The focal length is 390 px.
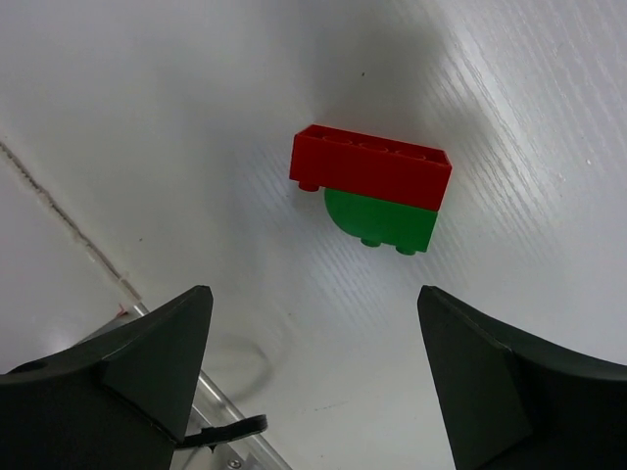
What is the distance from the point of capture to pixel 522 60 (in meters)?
0.153

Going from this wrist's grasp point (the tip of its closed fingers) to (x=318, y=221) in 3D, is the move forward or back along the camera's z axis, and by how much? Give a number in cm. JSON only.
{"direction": "forward", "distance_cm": 5.0}

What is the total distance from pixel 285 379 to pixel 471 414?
0.168 meters

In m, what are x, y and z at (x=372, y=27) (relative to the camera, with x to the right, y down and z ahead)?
(0.022, -0.088, 0.159)

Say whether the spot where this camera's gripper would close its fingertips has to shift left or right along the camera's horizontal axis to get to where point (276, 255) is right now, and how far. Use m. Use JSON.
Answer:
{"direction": "left", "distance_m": 0.021}

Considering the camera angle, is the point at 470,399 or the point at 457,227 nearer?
the point at 470,399

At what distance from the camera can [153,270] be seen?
233 millimetres

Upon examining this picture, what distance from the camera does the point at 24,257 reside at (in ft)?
0.792

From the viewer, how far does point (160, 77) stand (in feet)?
0.603

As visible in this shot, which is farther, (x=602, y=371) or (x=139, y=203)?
(x=139, y=203)

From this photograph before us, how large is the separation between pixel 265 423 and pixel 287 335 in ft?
0.164

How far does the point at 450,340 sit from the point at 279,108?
0.414ft

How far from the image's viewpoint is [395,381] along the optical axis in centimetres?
23.3

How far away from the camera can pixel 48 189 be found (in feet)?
0.733

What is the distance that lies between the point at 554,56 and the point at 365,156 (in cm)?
8.5

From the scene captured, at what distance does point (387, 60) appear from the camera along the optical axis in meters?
0.162

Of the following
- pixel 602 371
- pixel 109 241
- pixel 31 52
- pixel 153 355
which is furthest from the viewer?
pixel 109 241

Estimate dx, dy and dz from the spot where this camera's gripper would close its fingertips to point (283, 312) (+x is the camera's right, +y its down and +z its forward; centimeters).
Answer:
(-1.9, 2.2, 7.8)

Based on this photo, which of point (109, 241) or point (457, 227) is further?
point (109, 241)

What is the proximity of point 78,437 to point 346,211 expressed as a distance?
0.390 ft

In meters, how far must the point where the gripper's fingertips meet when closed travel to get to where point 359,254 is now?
0.060

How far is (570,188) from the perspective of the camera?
0.169 metres

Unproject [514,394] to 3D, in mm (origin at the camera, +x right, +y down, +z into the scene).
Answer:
(39, 31, 77)

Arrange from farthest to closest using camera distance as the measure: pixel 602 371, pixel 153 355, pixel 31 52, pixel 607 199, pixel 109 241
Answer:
pixel 109 241 → pixel 31 52 → pixel 607 199 → pixel 153 355 → pixel 602 371

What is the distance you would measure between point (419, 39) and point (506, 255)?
10.7cm

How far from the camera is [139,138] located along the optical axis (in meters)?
0.199

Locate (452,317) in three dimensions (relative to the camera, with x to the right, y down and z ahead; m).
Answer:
(0.039, 0.023, 0.113)
